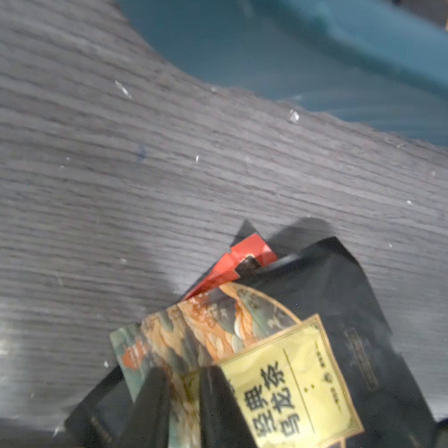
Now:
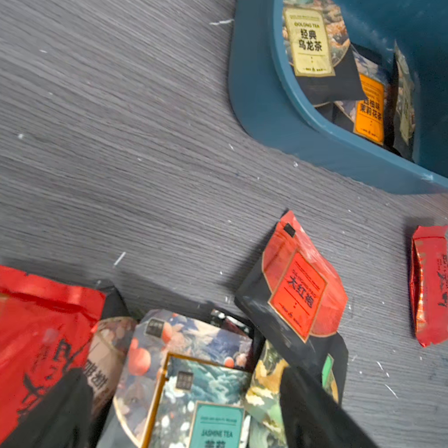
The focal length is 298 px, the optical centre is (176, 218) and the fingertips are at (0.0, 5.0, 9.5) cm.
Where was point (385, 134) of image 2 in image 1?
out of view
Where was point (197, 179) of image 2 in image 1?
[31, 177]
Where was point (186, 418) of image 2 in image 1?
out of view
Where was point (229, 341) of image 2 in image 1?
out of view
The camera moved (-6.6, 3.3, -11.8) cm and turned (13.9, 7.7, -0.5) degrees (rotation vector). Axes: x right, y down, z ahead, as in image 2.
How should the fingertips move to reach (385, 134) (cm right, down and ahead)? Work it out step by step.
Match in image 1: out of view, so can't triangulate
Estimated depth ≈ 25.2 cm
Right of the camera ≈ 17.6 cm
Down from the camera ≈ -6.7 cm
Offset = (right, down, depth) - fingertips = (17.6, -6.7, 25.2) - (0.0, 5.0, 9.5) = (17.6, -11.7, 15.7) cm
Would closing now pinch that exact spot? no
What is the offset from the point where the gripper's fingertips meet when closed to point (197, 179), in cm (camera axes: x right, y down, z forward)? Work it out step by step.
Match in image 1: (31, 177)
Lens distortion: small
With the camera's turn undone = (31, 177) rotated by (-13.9, -7.7, 0.5) degrees = (-22, 248)
Parallax in x = -22 - 197 = -219 px
Pixels from centre = -22 - 176 = -198 px
Depth = (focal length · move right - pixels from centre · move ahead) / parallax = (298 · (-6.6) - (-198) · (-11.8)) / (-219) = (-1966.8 - 2336.4) / (-219) = -4303.2 / (-219) = 19.6 cm
Right of the camera ≈ 1.4 cm
Down from the camera ≈ -2.4 cm
Offset = (right, down, depth) - fingertips = (1.4, -2.4, 19.6) - (0.0, 5.0, 9.5) = (1.4, -7.4, 10.1) cm
Would closing now pinch that exact spot? no
